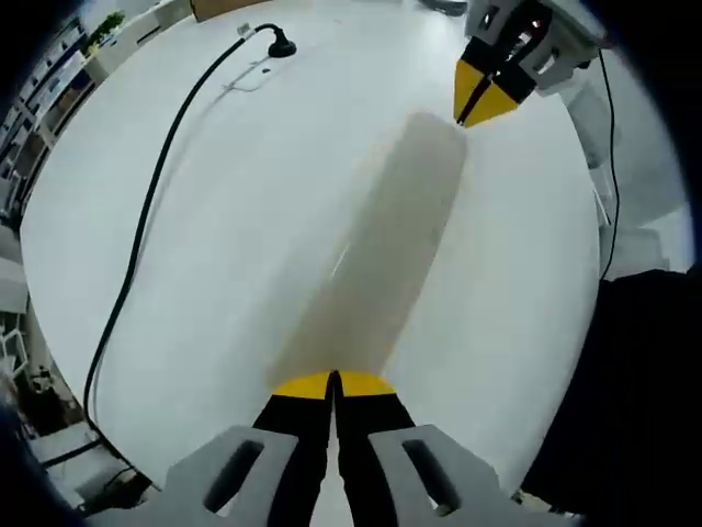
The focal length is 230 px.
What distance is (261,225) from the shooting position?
0.160 m

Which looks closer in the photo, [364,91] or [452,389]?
[452,389]

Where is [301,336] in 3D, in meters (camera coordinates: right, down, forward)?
(-0.028, 0.048, 0.149)

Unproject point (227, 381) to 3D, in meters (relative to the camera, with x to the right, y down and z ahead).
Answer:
(-0.083, 0.085, 0.138)

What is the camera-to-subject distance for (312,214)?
16.5cm

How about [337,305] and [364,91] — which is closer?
[337,305]

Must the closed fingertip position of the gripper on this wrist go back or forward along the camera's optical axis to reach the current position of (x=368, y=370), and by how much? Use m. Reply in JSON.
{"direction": "forward", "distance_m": 0.025}

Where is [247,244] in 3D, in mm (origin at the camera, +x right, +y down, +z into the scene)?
(-68, -14, 157)

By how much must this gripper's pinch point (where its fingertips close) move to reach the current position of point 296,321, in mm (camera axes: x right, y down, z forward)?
(-28, -12, 27)

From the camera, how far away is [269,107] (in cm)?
18.1

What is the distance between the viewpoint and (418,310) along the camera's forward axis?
6.28 inches

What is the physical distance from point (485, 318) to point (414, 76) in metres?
0.287

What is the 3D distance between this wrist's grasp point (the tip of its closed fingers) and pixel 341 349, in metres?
0.027

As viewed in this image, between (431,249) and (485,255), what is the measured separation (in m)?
0.055

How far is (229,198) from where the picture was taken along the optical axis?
16.2 cm

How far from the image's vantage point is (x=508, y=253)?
0.576 feet

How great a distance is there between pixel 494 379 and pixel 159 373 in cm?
28.8

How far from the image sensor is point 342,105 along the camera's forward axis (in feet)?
0.613

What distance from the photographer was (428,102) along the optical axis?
0.200m

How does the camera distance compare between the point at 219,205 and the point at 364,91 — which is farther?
the point at 364,91

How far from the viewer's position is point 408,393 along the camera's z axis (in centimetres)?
14.8

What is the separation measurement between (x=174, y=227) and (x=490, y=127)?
14.00 inches

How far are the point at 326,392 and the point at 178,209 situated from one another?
180mm

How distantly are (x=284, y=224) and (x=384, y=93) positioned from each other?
0.589 feet

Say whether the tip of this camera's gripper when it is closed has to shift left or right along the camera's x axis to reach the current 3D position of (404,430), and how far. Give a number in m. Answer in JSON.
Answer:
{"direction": "right", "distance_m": 0.021}
